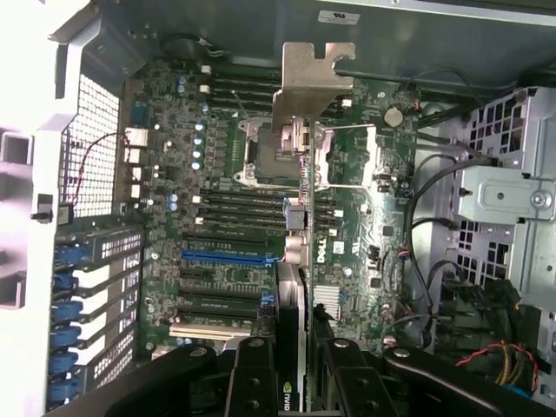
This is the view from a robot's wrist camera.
Does the camera see pixel column 440, row 385 from a shorter distance than the drive cage @ column 508, row 200? Yes or no?
yes
Identify the one closer to the camera: pixel column 470, row 45 or pixel column 402, row 321.
pixel column 470, row 45
Camera distance of pixel column 336, row 36? Use centimetres.
28.7 cm
